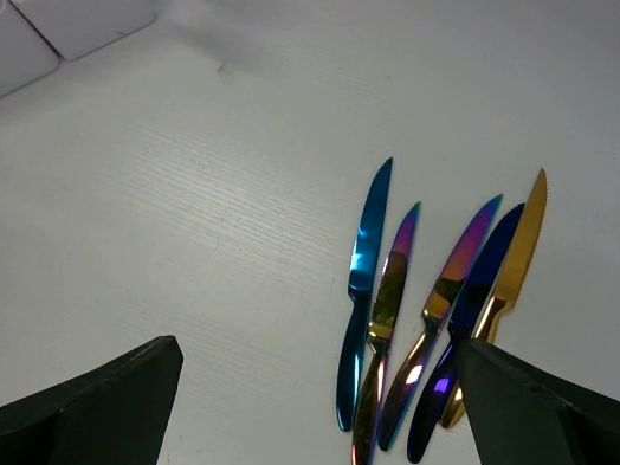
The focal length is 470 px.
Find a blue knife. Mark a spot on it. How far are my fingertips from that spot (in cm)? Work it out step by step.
Where the fingertips would meet: pixel (315, 347), depth ≈ 14.9 cm
Blue knife: pixel (365, 254), depth ≈ 36.2 cm
Forward = object depth - fingertip depth = 36.2 - 14.9 = 21.3 cm
Right of the fingertips ≈ 3.8 cm
Down from the fingertips ≈ -4.2 cm
Total distance = √(forward² + right² + down²) = √(21.3² + 3.8² + (-4.2)²) = 22.0 cm
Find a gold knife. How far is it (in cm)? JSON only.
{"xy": [510, 278], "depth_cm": 35.2}
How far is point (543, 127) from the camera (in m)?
0.376
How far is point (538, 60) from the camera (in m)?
0.387
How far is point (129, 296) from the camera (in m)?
0.366
